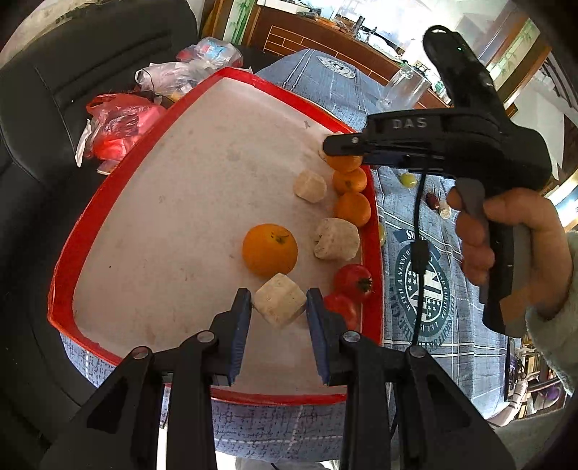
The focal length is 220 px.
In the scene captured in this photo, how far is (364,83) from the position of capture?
1.624ft

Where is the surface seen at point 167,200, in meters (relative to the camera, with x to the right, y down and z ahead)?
(-0.079, -0.026, 0.143)

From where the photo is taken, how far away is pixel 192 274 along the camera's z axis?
131mm

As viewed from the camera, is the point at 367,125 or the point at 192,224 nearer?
the point at 367,125

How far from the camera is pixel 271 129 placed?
22.8cm

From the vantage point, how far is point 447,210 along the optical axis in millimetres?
297

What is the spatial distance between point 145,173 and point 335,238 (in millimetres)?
152

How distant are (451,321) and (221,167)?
1.092ft

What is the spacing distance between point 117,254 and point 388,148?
18.4 cm

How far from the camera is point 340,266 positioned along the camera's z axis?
180mm

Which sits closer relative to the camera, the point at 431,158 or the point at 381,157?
the point at 431,158

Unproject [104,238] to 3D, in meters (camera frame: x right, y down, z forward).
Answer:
(-0.110, 0.001, 0.110)

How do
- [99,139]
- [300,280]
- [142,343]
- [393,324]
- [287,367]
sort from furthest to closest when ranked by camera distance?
[99,139]
[393,324]
[300,280]
[287,367]
[142,343]

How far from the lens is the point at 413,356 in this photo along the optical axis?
6.2cm

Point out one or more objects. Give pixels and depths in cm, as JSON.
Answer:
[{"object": "pale cube", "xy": [278, 299], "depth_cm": 11.1}, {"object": "red-rimmed white tray", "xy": [94, 204], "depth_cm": 9.4}]

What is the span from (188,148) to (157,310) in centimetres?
13.1

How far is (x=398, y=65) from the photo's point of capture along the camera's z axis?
758 mm

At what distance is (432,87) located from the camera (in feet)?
2.635
